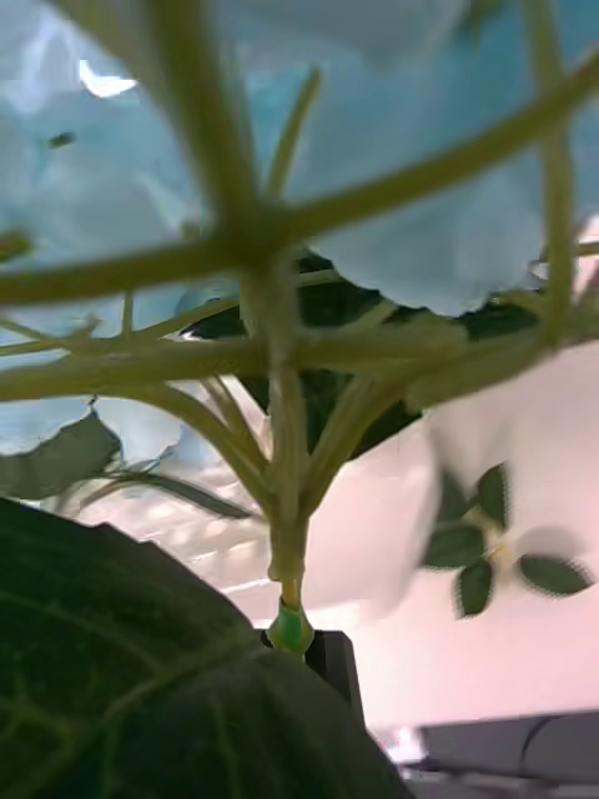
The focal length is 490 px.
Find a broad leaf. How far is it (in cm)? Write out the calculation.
Location: (542, 572)
Edge pixels: (549, 593), (558, 558)
Span in the image = sqrt((558 - 549)**2 + (593 - 558)**2) = 36 px
True span ~ 2.3 cm
Depth = focal length * true span / span in the image = 490 * 2.3 / 36 = 31.3 cm
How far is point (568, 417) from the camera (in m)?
0.296
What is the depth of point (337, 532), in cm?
34.1
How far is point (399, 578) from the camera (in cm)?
34.6
